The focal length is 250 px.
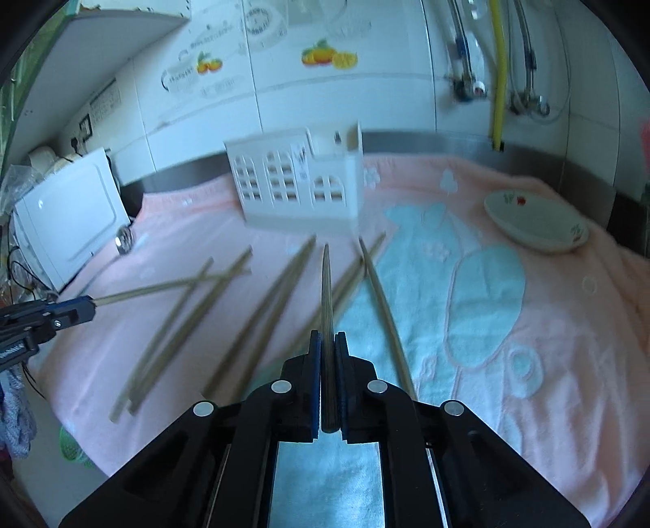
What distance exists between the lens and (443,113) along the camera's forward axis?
34.2cm

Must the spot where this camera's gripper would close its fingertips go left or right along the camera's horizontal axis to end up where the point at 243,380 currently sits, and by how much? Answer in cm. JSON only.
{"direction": "left", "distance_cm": 6.3}

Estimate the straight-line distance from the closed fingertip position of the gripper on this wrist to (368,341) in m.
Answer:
0.073

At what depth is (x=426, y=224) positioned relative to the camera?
1.079 ft

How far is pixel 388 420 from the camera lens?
0.206 ft

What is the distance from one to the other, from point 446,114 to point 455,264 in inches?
11.91

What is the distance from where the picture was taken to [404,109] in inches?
14.04

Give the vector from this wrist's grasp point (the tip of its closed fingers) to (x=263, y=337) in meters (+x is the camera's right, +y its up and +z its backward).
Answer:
(-0.053, -0.016, -0.078)

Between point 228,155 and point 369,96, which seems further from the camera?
point 369,96

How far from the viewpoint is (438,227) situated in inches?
12.61

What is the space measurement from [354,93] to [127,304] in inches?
19.45

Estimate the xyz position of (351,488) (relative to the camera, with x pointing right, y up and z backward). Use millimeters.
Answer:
(16, -124, -106)

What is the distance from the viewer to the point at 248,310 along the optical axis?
236 mm

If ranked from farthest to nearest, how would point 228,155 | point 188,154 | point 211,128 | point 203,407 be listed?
point 188,154, point 211,128, point 228,155, point 203,407

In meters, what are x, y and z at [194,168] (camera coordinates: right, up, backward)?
(-0.292, 0.242, -0.472)

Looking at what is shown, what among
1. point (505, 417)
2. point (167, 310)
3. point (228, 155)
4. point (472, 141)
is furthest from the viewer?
point (472, 141)

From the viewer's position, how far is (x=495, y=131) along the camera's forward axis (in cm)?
32.4

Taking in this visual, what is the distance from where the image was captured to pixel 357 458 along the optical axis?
4.81 inches

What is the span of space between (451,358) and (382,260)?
0.452 feet

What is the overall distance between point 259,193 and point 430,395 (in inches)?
12.72

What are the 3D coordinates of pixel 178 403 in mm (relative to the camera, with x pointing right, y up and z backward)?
(-118, -103, -159)

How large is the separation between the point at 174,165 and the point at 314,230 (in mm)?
422

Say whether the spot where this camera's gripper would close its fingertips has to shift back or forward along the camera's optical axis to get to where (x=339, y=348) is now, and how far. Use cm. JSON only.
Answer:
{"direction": "back", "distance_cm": 2.1}

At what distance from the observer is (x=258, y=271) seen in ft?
0.940

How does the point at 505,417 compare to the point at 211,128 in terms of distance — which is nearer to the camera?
the point at 505,417

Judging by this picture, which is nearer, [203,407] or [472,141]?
[203,407]

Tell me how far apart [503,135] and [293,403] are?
0.530 m
